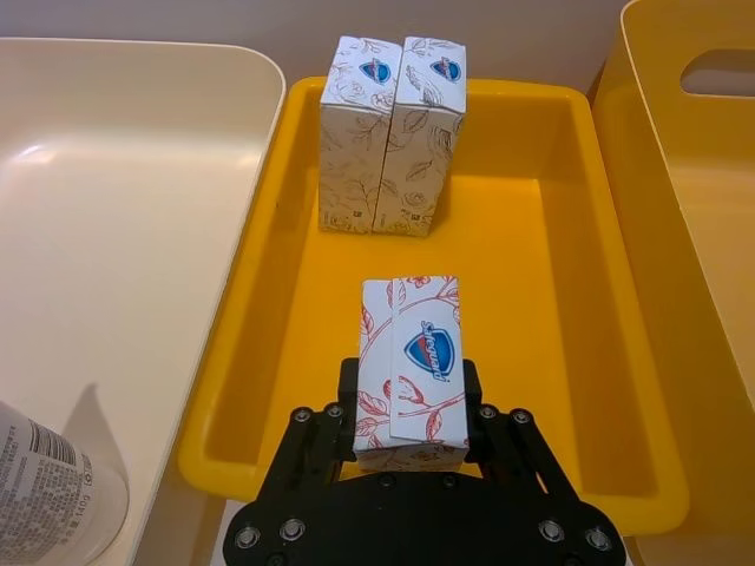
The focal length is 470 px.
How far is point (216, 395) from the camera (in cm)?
17.7
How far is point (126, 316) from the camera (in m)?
0.28
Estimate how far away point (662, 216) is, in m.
0.18
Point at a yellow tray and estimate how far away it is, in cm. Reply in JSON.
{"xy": [525, 229], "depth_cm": 30.9}
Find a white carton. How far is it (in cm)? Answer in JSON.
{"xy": [362, 77], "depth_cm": 23.2}
